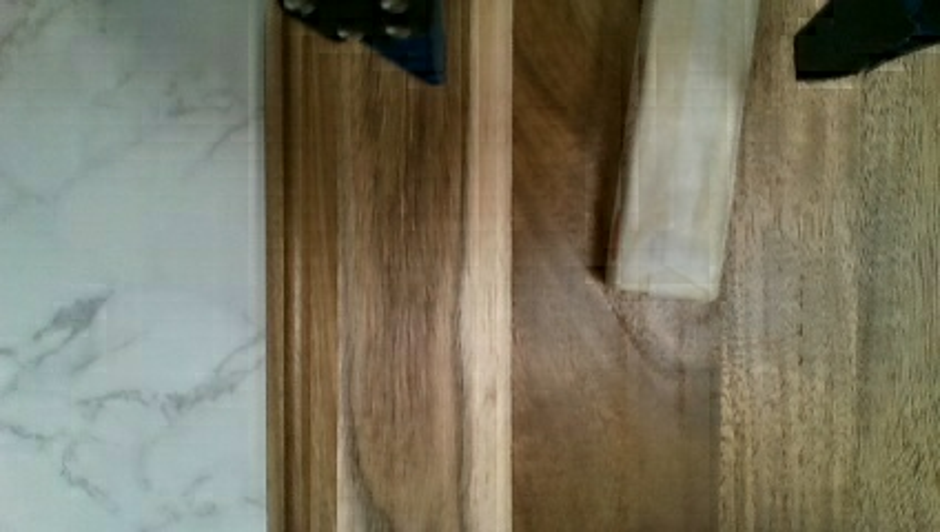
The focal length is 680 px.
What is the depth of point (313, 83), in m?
0.251
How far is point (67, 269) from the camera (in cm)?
27.8
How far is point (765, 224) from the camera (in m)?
0.238
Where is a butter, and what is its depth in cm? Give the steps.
Location: (679, 142)
Opposite edges: (626, 137), (738, 152)
Size in pixels = sqrt((738 - 626)**2 + (152 - 137)**2) = 113 px
Real size ~ 3.5 cm
Depth = focal length * real size / size in pixels = 680 * 3.5 / 113 = 21.1 cm
